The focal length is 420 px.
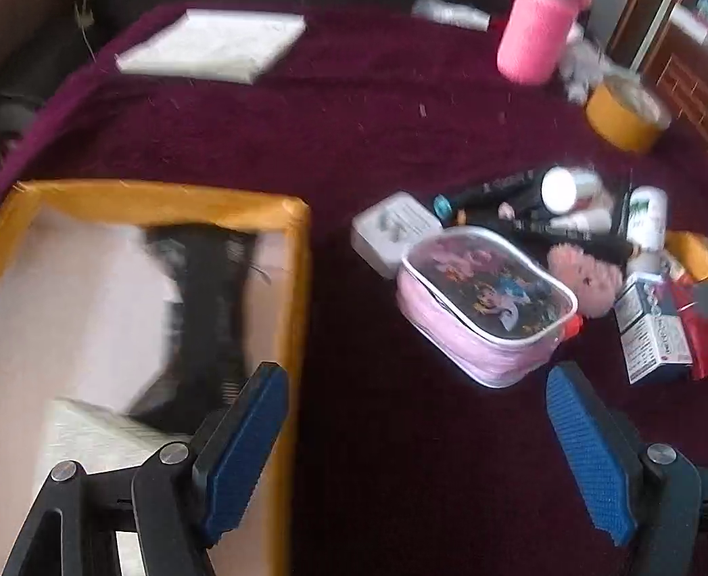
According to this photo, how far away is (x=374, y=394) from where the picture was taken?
22.6 centimetres

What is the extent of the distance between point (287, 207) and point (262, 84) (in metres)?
0.220

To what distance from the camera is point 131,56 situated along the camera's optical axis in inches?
15.53

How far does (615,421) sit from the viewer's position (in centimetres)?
7.7

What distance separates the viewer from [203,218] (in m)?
0.253

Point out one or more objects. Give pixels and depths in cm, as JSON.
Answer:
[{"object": "yellow-rimmed box", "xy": [290, 291], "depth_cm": 21.0}, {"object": "maroon cloth", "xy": [412, 480], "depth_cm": 20.0}]

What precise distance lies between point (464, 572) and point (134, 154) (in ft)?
1.250

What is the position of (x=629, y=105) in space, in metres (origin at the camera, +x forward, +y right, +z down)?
(0.403, 0.343, -0.230)

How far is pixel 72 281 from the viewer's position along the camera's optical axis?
229 mm

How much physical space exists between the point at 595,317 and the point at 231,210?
0.248m

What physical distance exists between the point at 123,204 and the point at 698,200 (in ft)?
1.972

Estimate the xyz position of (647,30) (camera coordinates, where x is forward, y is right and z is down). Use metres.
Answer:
(1.079, 1.108, -1.000)

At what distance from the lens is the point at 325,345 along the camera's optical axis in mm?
240

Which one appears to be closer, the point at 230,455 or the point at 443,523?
the point at 230,455

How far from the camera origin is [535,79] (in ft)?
1.476

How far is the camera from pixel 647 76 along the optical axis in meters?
1.035

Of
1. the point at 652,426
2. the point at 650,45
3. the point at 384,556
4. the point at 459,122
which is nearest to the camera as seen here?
the point at 384,556

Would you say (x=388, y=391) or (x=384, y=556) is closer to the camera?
(x=384, y=556)
